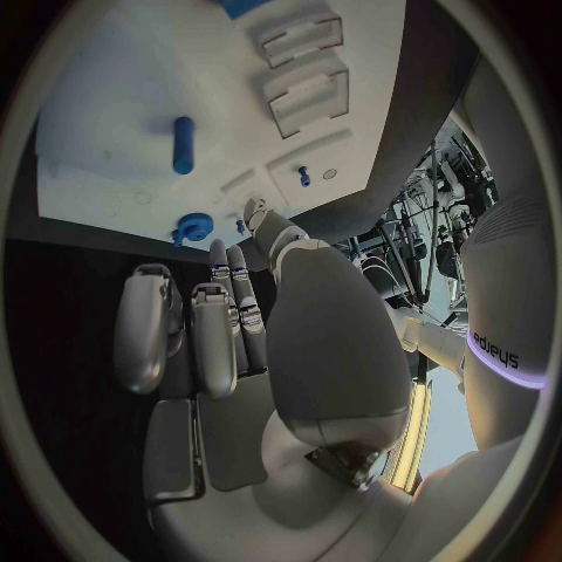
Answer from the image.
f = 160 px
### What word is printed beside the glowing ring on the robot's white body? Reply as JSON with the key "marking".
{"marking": "sharpa"}

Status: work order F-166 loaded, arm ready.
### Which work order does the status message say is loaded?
The loaded work order is F-166.

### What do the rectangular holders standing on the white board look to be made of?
They look to be made of clear, see-through plastic.

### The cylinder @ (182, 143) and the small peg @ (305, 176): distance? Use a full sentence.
The straight-line distance between the cylinder @ (182, 143) and the small peg @ (305, 176) is 14.9 centimeters.

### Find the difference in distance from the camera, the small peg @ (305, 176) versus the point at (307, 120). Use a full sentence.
Depth-wise, the small peg @ (305, 176) exceeds the point at (307, 120) by 7.3 centimeters.

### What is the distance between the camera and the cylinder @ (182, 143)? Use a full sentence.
The range from the camera to the cylinder @ (182, 143) is 8.2 centimeters.

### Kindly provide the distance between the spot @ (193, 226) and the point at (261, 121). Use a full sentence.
Going straight from the spot @ (193, 226) to the point at (261, 121) covers 17.1 centimeters.

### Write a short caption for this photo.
A grey robotic hand reaches toward a white board holding several blue parts.

